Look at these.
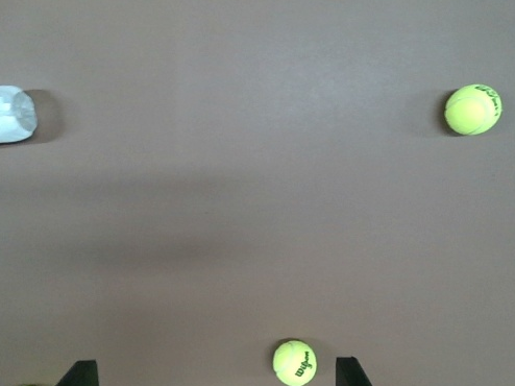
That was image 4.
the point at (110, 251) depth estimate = 63.1 centimeters
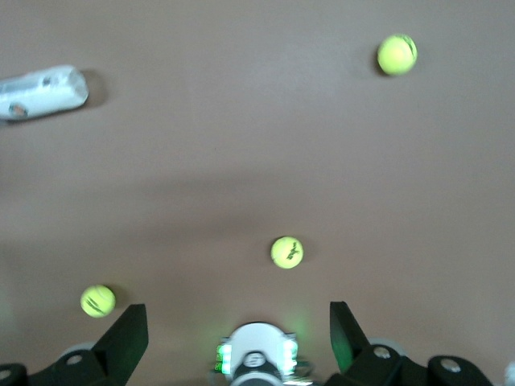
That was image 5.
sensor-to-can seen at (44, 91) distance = 58.3 centimeters
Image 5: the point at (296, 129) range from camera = 66.0 centimeters
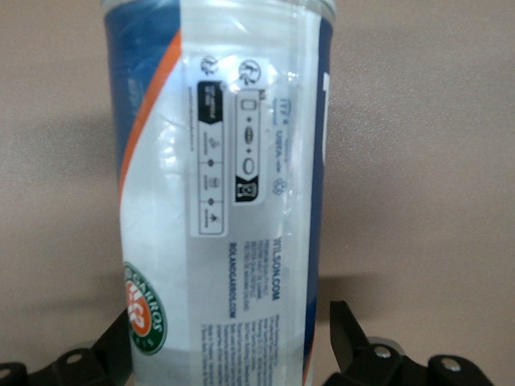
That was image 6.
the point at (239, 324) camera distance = 9.3 centimeters
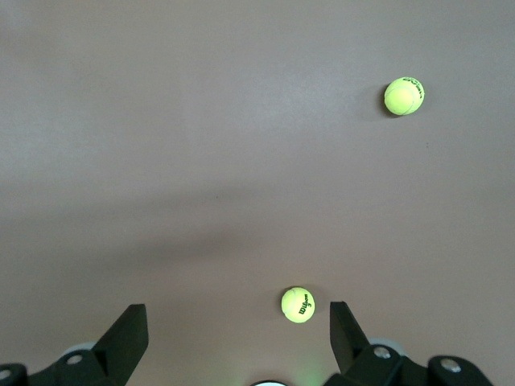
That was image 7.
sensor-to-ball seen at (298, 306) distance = 61.8 centimeters
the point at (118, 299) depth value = 67.1 centimeters
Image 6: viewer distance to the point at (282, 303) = 9.6 centimeters
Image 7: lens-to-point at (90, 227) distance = 64.1 centimeters
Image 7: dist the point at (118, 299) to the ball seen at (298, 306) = 38.6 centimeters
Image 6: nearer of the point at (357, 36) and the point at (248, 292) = The point at (248, 292)
